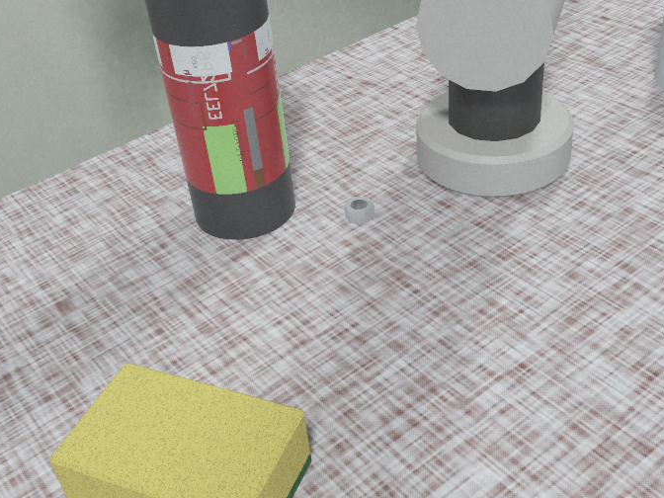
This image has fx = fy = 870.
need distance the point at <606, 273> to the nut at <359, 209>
Estimated: 173 mm.
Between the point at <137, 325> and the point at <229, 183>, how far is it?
About 114 mm apart.
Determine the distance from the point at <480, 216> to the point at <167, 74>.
approx 238 mm
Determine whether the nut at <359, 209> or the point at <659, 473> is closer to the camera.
The point at <659, 473> is nearer.
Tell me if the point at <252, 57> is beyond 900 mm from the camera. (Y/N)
N
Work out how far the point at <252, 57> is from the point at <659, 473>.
My estimate is 335 mm.
